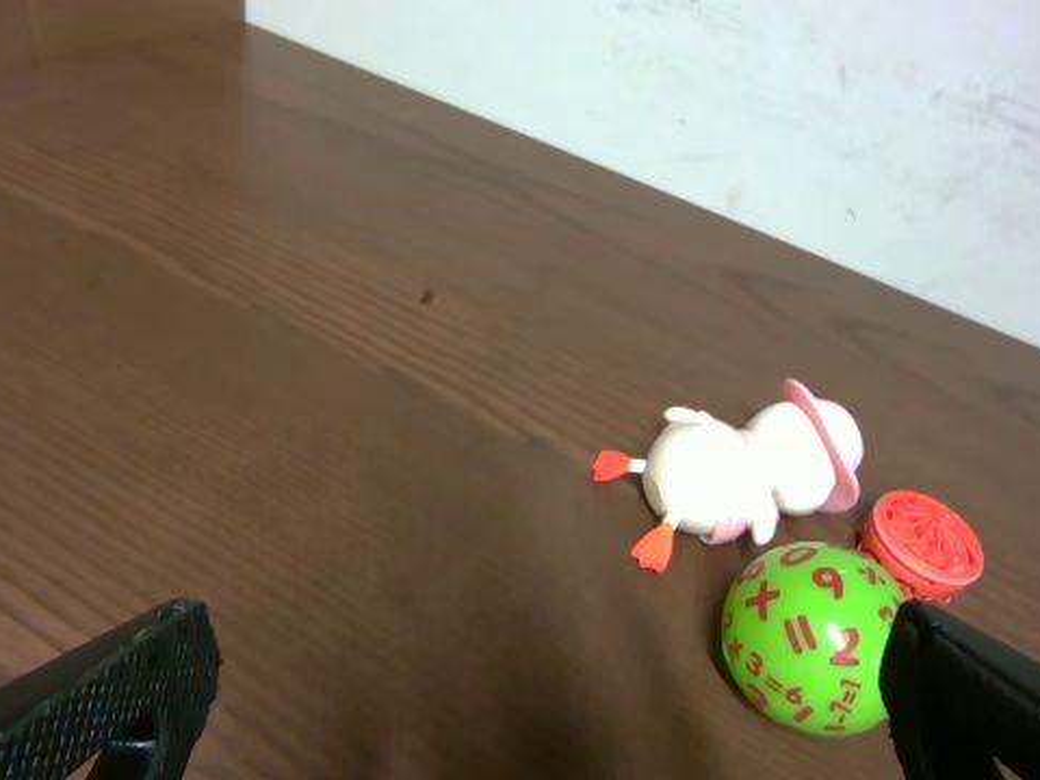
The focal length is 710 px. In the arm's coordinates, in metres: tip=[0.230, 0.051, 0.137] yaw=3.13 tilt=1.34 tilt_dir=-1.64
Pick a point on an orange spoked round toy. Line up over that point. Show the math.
Orange spoked round toy: pixel (919, 540)
Going straight down, the gripper lands: below the image
Offset right in the image ≈ 0.212 m
Offset up in the image ≈ 0.150 m
Image right, in the arm's axes = (cos(yaw), sin(yaw)) = (cos(3.13), sin(3.13)) = (-1.000, 0.012)
Image up, in the arm's axes = (-sin(yaw), cos(yaw)) = (-0.012, -1.000)
Move = offset right × image right + offset up × image up = 0.212 × (-1.000, 0.012) + 0.150 × (-0.012, -1.000) = (-0.214, -0.147) m
New position = tip + move = (0.230, 0.051) + (-0.214, -0.147) = (0.016, -0.096) m
Length of the move = √((-0.214)² + (-0.147)²) = 0.260 m
Lined up to begin with (within 0.02 m)? 0.260 ≥ 0.02, so no
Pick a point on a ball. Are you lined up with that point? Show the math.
Ball: pixel (815, 599)
Going straight down, the gripper lands: below the image
Offset right in the image ≈ 0.117 m
Offset up in the image ≈ 0.081 m
Image right, in the arm's axes = (cos(yaw), sin(yaw)) = (cos(3.13), sin(3.13)) = (-1.000, 0.012)
Image up, in the arm's axes = (-sin(yaw), cos(yaw)) = (-0.012, -1.000)
Move = offset right × image right + offset up × image up = 0.117 × (-1.000, 0.012) + 0.081 × (-0.012, -1.000) = (-0.118, -0.080) m
New position = tip + move = (0.230, 0.051) + (-0.118, -0.080) = (0.112, -0.029) m
Length of the move = √((-0.118)² + (-0.080)²) = 0.143 m
Lined up (within 0.02 m)? 0.143 ≥ 0.02, so no
